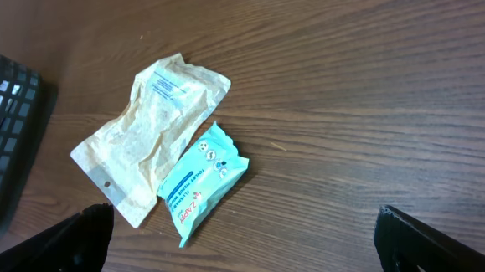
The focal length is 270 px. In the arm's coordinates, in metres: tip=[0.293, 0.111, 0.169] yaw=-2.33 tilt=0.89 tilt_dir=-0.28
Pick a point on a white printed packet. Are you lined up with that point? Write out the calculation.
White printed packet: pixel (126, 157)
Spot straight below the gripper: (340, 217)
Error right in the image ≈ -0.280 m
Error up in the image ≈ 0.075 m
Image right, in the arm's axes = (cos(yaw), sin(yaw)) = (cos(-2.33), sin(-2.33)) = (-0.688, -0.725)
Image up, in the arm's axes = (-sin(yaw), cos(yaw)) = (0.725, -0.688)
Move = error right × image right + error up × image up = -0.280 × (-0.688, -0.725) + 0.075 × (0.725, -0.688) = (0.247, 0.151) m
Goal = tip + move = (0.293, 0.111) + (0.247, 0.151) = (0.540, 0.262) m
Length of the move = √(0.247² + 0.151²) = 0.289 m
Lined up (within 0.02 m)? 0.289 ≥ 0.02, so no
